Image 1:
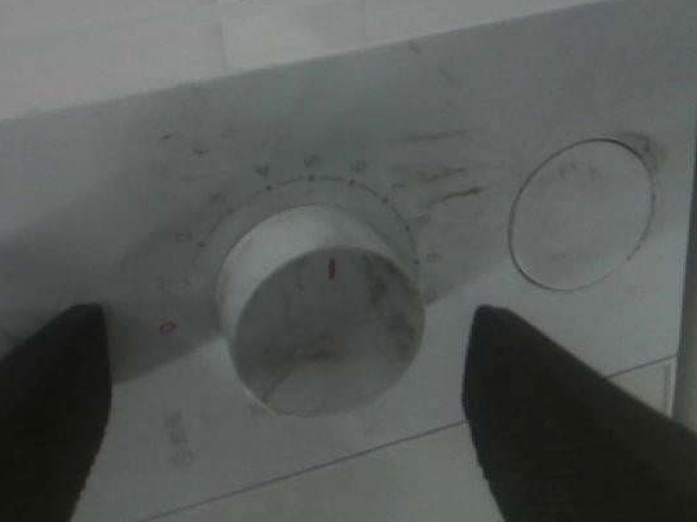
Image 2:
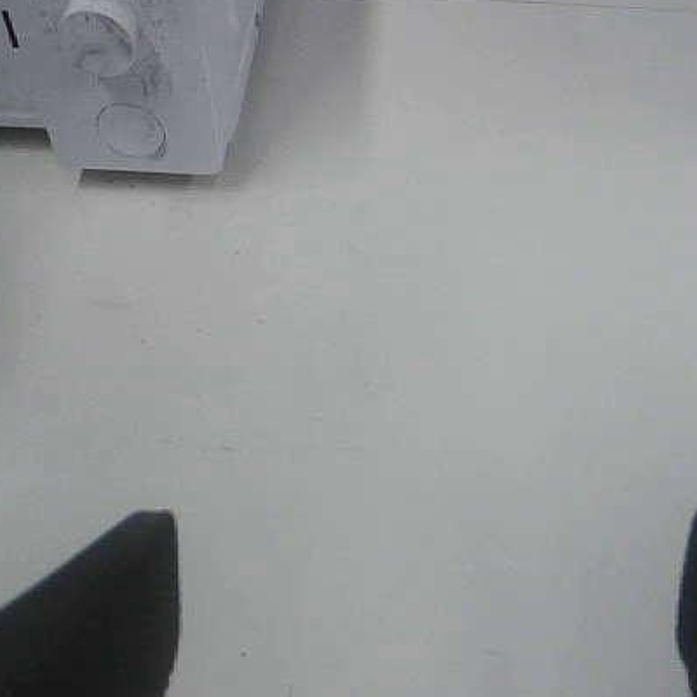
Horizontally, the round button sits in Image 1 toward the right.
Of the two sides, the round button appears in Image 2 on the left.
